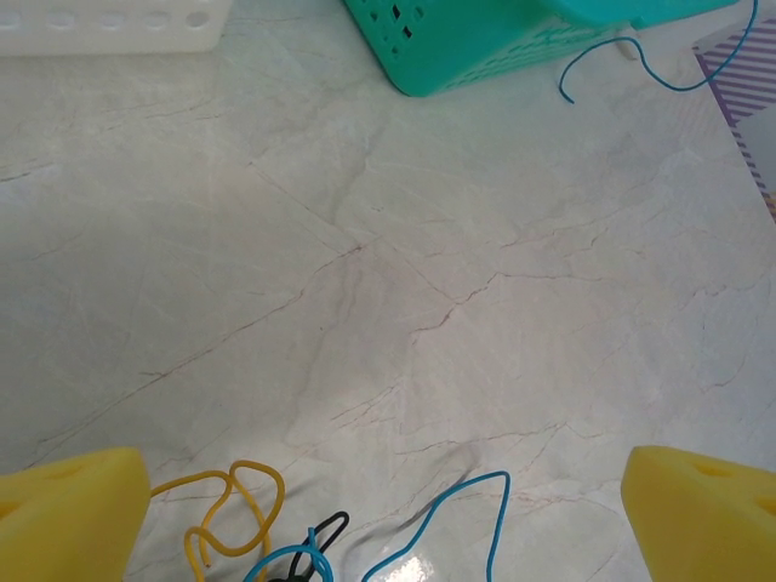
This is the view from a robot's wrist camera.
Suppose someone pokes the white basket at (36,27) so it slides left in the picture; does it go toward the centre or away from the centre of the frame?

away from the centre

Suppose the white basket at (36,27) gets bumped rightward in the photo. Does that move it toward the centre?

yes

